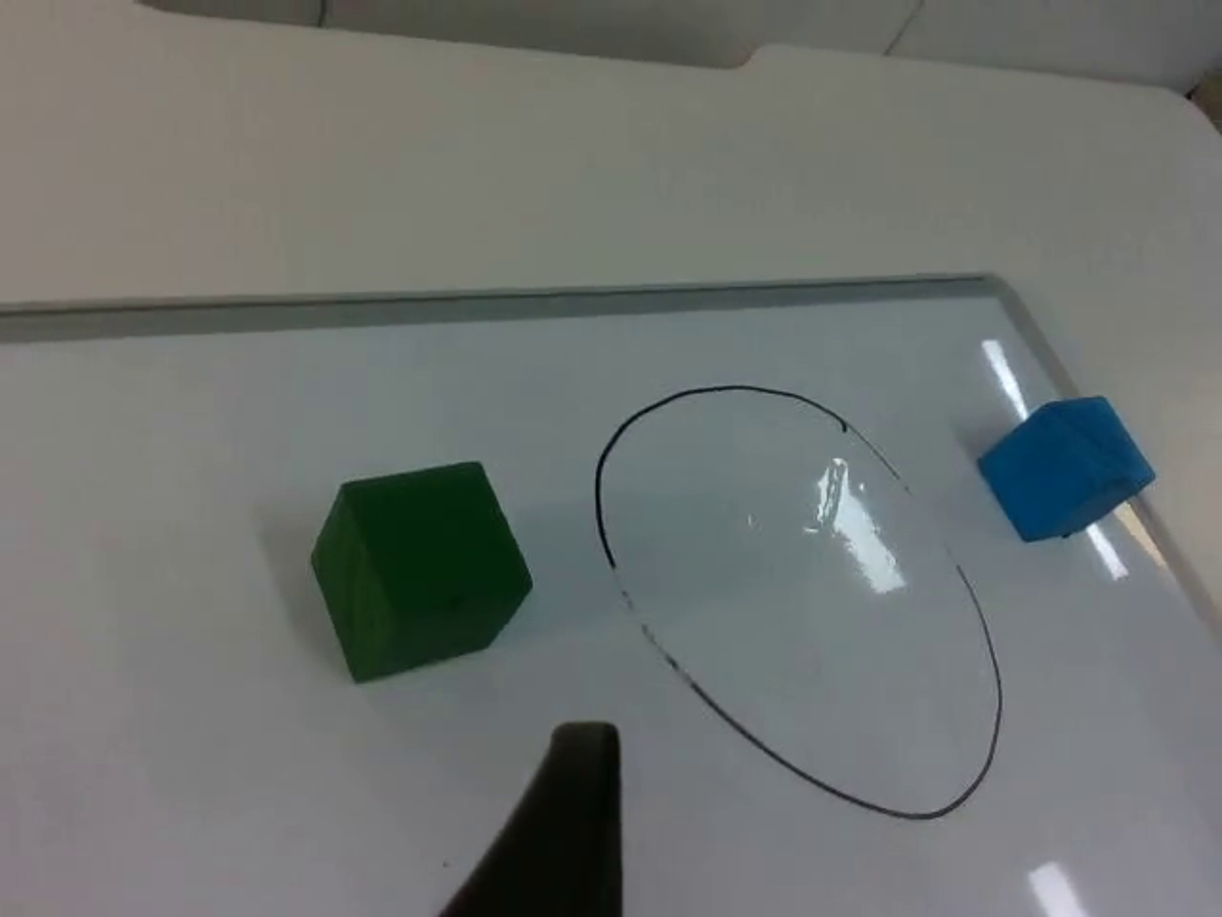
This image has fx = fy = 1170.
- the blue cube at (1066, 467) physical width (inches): 2.6
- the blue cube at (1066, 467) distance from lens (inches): 22.1
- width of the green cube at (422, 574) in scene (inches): 2.6
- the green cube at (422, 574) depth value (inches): 14.3
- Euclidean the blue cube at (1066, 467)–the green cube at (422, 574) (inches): 13.4
